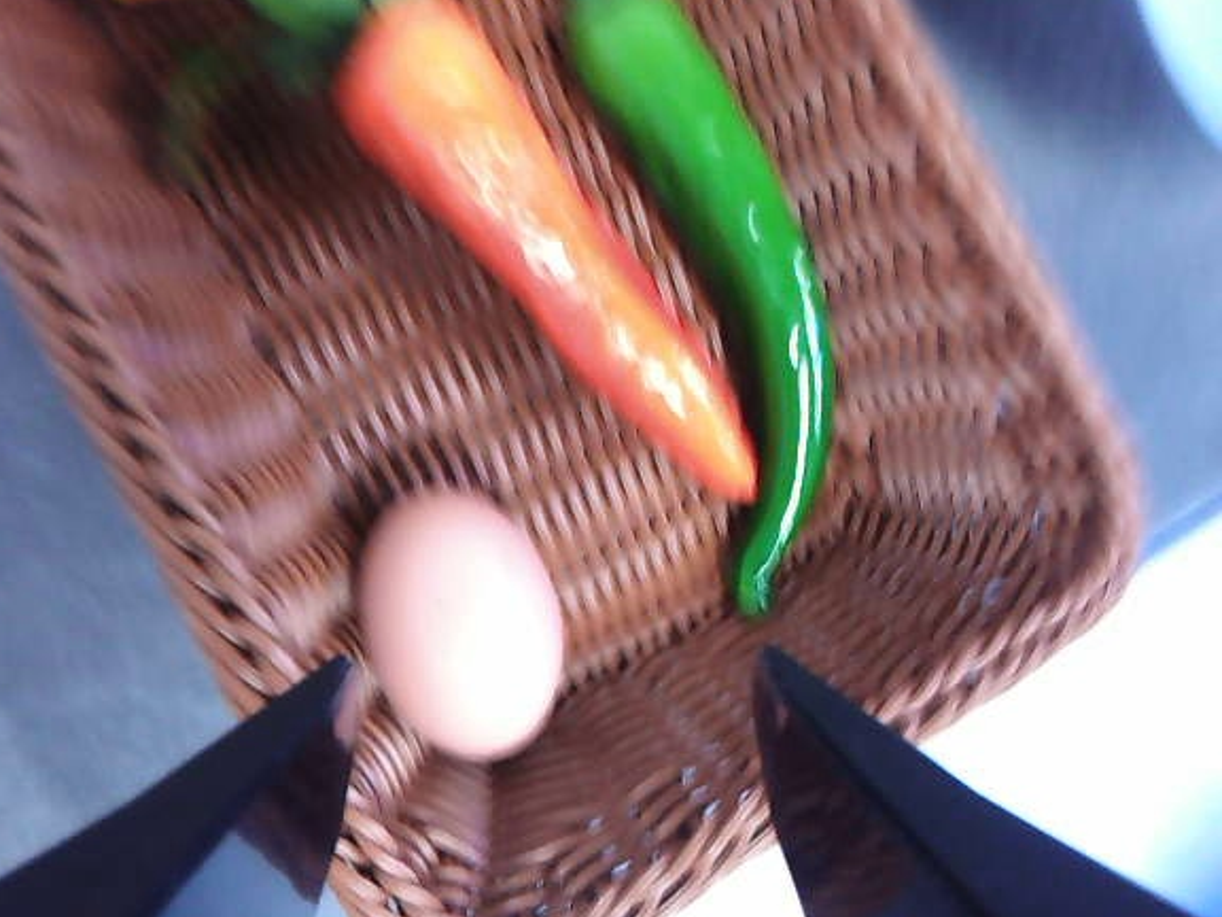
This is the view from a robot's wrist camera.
| Distance (the pinkish egg near (461, 620), the orange carrot near (544, 234)) | 0.09 m. |
| d(the brown wicker basket near (143, 361), the green chili near (735, 234)) | 0.14 m. |
| deeper object, the green chili vs the brown wicker basket | The green chili. |
